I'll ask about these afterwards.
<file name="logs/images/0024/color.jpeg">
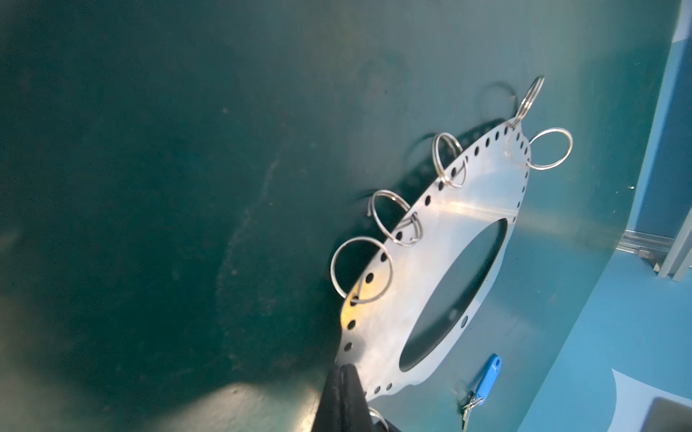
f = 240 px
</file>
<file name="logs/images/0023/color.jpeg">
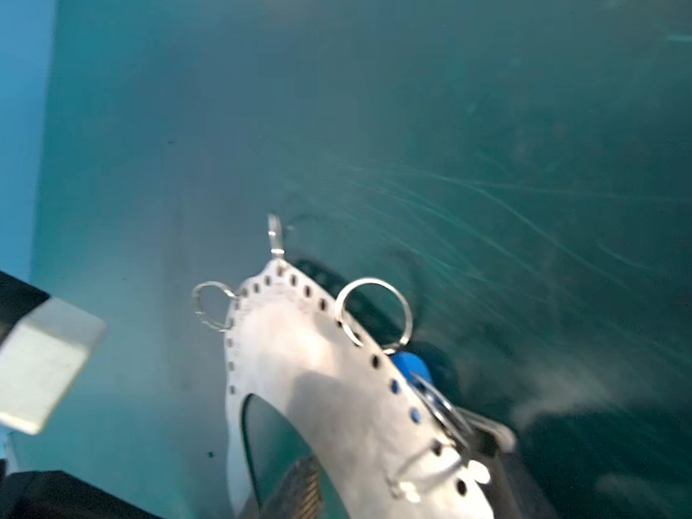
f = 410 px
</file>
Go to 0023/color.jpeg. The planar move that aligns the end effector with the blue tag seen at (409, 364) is 0.4 cm right and 0.4 cm up.
